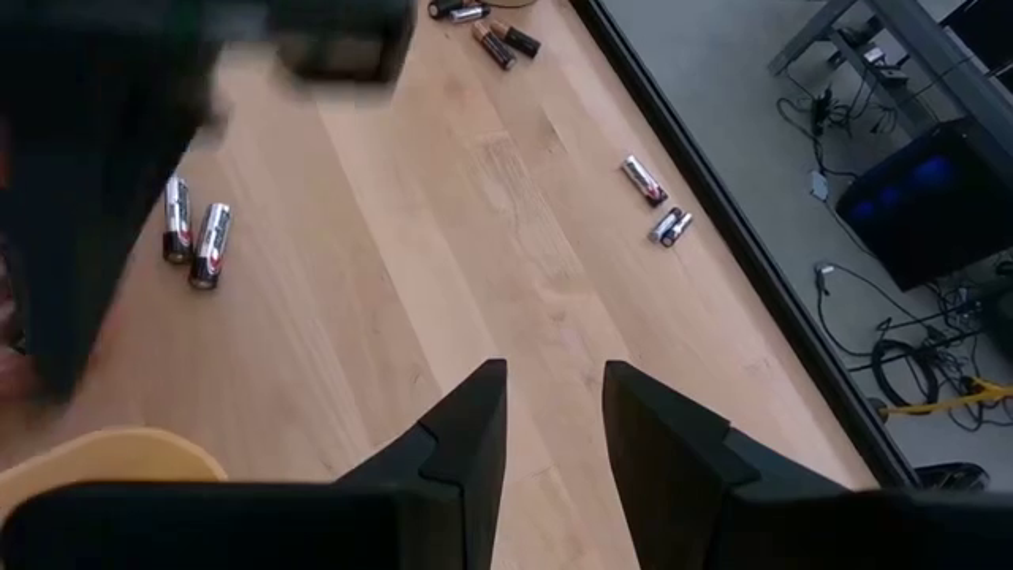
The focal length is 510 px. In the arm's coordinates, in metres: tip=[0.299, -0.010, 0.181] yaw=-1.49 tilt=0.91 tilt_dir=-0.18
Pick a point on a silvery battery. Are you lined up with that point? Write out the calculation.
Silvery battery: at (206, 269)
Spot straight below the gripper: (416, 490)
Offset right in the image ≈ -0.124 m
Offset up in the image ≈ 0.101 m
Image right, in the arm's axes = (cos(yaw), sin(yaw)) = (cos(-1.49), sin(-1.49)) = (0.081, -0.997)
Image up, in the arm's axes = (-sin(yaw), cos(yaw)) = (0.997, 0.081)
Move = offset right * image right + offset up * image up = -0.124 * (0.081, -0.997) + 0.101 * (0.997, 0.081) = (0.091, 0.132) m
New position = tip + move = (0.299, -0.010) + (0.091, 0.132) = (0.390, 0.122) m
Length of the move = sqrt(0.091^2 + 0.132^2) = 0.160 m
Lined up (within 0.02 m)? 0.160 >= 0.02, so no
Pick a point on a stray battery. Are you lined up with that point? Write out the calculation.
Stray battery: at (641, 179)
Spot straight below the gripper: (416, 490)
Offset right in the image ≈ 0.171 m
Offset up in the image ≈ 0.258 m
Image right, in the arm's axes = (cos(yaw), sin(yaw)) = (cos(-1.49), sin(-1.49)) = (0.081, -0.997)
Image up, in the arm's axes = (-sin(yaw), cos(yaw)) = (0.997, 0.081)
Move = offset right * image right + offset up * image up = 0.171 * (0.081, -0.997) + 0.258 * (0.997, 0.081) = (0.271, -0.150) m
New position = tip + move = (0.299, -0.010) + (0.271, -0.150) = (0.570, -0.160) m
Length of the move = sqrt(0.271^2 + (-0.150)^2) = 0.310 m
Lined up (within 0.02 m)? 0.310 >= 0.02, so no
